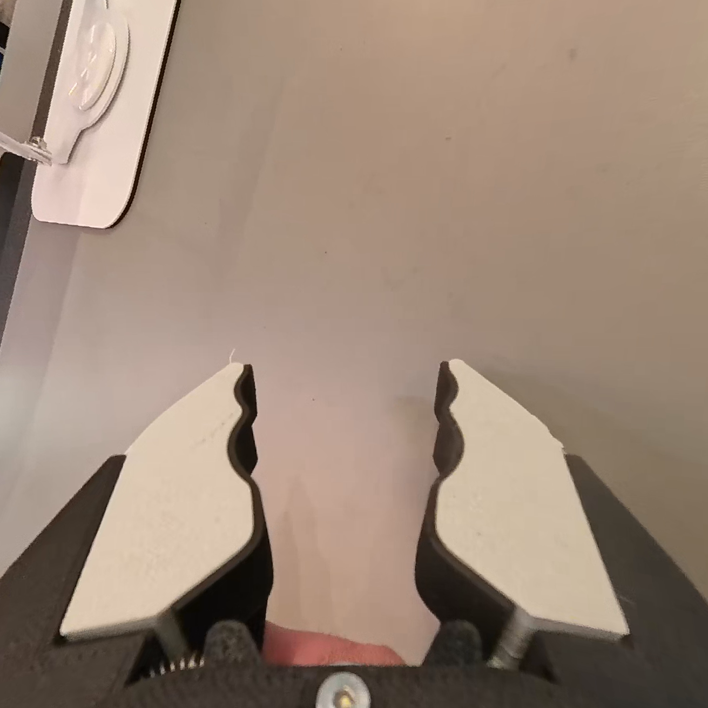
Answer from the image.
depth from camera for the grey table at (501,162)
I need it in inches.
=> 6.5
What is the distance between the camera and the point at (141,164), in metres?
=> 0.305
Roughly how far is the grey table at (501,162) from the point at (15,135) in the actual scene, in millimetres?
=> 502
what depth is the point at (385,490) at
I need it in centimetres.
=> 16.3
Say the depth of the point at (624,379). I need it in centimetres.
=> 12.9
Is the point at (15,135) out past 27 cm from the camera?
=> Yes
